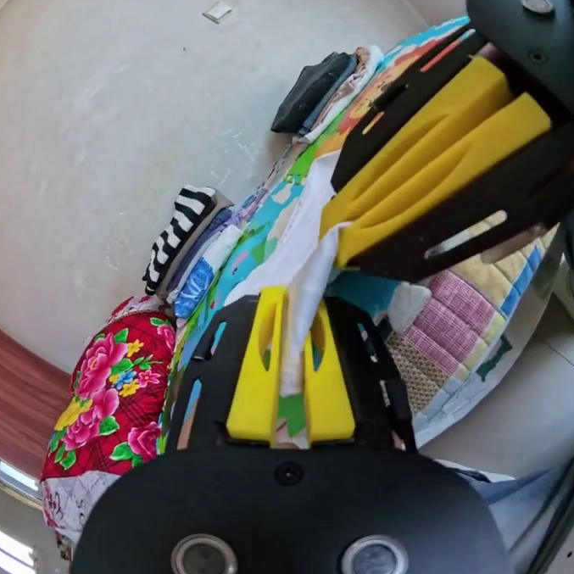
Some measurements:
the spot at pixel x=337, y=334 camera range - 9.1 cm
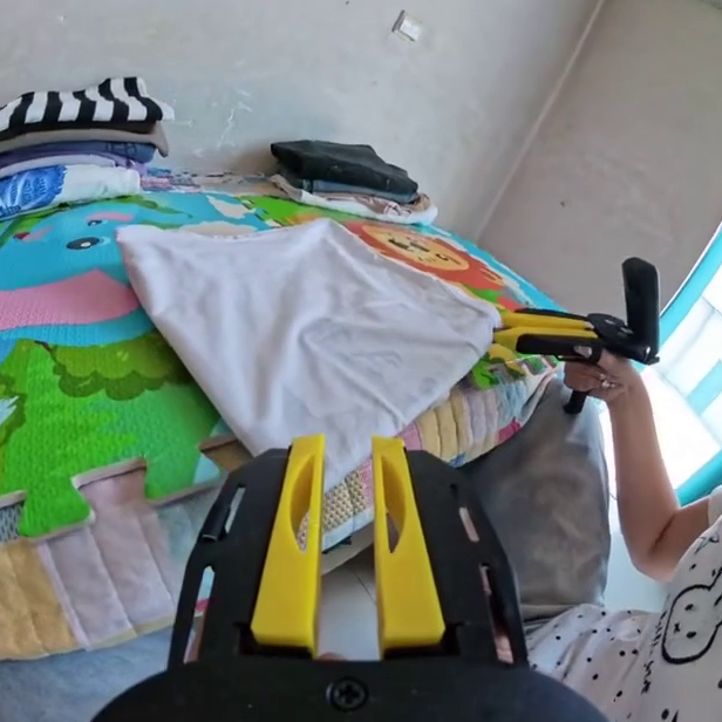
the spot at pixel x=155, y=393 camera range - 21.9 cm
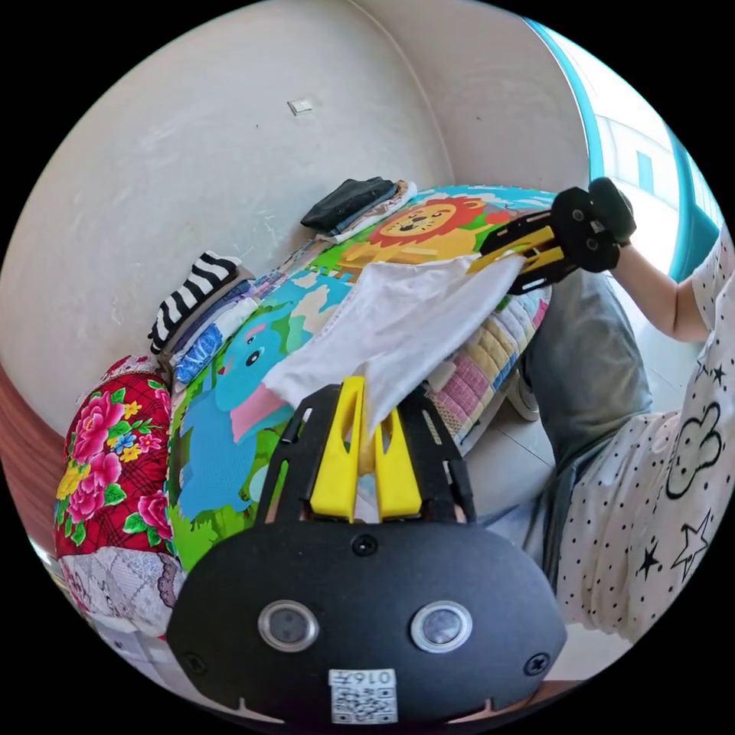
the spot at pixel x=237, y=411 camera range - 42.8 cm
